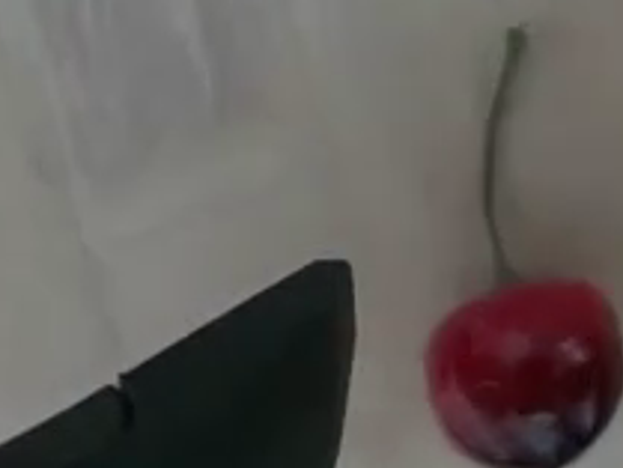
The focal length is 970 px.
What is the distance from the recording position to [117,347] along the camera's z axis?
147mm

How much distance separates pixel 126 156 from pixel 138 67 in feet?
0.04

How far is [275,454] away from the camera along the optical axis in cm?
8.6

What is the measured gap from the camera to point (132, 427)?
7.3 cm

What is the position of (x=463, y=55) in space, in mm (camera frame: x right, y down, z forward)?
(20, -23, 125)

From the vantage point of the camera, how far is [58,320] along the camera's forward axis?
0.487 ft

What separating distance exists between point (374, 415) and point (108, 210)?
0.05 m

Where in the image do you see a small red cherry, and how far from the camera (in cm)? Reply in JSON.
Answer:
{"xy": [526, 377], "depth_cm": 11.4}

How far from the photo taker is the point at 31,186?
0.14m

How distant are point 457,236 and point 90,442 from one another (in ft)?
0.23

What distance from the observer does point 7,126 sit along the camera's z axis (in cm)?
14.4

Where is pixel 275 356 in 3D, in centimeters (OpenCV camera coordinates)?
(-0.3, 1.0, 8.5)

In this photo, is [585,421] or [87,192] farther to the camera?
[87,192]

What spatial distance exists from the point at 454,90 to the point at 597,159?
21mm

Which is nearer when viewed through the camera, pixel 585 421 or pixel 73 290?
pixel 585 421

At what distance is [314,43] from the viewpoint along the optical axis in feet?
0.43

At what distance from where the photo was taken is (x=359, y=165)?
0.433ft
